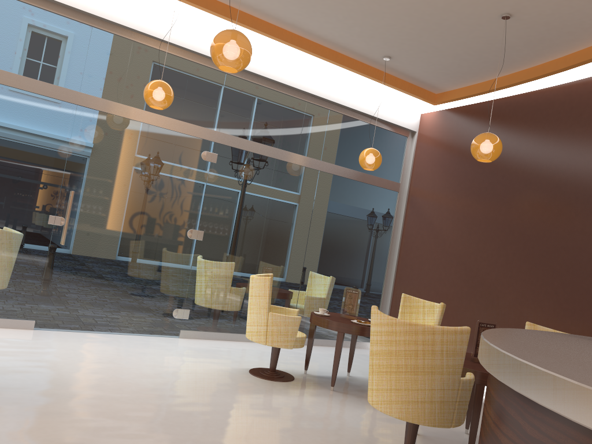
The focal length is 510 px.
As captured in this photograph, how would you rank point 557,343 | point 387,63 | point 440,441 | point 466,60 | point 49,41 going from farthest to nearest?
point 387,63
point 466,60
point 49,41
point 440,441
point 557,343

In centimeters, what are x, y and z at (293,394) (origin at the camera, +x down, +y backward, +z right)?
(160, -474, -2)

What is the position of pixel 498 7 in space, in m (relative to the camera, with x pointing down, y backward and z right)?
(-2.11, -5.04, 1.99)

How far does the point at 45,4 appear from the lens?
5.46 m

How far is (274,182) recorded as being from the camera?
6989 millimetres

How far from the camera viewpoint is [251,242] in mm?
6839

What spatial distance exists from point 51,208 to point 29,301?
102cm

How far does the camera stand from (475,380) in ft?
12.1

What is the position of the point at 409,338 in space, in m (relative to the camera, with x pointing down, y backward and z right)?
(0.75, -3.30, 0.73)

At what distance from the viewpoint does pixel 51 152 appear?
5552mm

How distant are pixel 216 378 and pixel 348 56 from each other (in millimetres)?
4468

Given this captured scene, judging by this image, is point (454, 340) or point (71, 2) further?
point (71, 2)

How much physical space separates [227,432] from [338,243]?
4.35 metres

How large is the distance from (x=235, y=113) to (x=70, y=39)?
80.9 inches

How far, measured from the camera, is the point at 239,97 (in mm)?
6671

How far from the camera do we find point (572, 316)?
548cm

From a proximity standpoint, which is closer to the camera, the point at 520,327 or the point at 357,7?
the point at 357,7

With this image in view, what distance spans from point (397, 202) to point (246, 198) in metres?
2.64

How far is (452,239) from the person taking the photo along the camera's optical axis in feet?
23.7

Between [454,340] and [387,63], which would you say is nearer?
[454,340]

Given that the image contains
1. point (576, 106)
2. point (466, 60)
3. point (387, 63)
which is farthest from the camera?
point (387, 63)

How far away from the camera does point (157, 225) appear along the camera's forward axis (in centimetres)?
618

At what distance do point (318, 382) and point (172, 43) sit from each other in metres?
4.23
